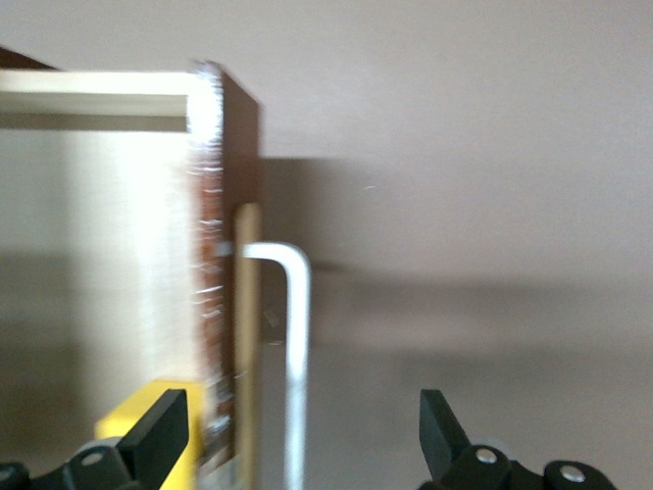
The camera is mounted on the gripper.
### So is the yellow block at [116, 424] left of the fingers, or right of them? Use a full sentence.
The yellow block at [116, 424] is positioned to the gripper's left.

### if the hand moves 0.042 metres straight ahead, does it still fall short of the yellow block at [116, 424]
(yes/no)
No

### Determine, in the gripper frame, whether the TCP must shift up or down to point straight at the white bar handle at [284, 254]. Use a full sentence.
In the gripper frame, the vertical direction toward the white bar handle at [284, 254] is up.

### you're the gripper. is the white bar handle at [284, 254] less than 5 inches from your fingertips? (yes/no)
Yes

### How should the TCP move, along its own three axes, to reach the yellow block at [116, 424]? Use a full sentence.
Using the gripper's own axes, the move from the fingertips to the yellow block at [116, 424] is 0.095 metres left, 0.027 metres down and 0.028 metres forward.

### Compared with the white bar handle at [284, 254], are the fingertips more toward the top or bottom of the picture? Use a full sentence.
The fingertips are closer to the bottom edge than the white bar handle at [284, 254].

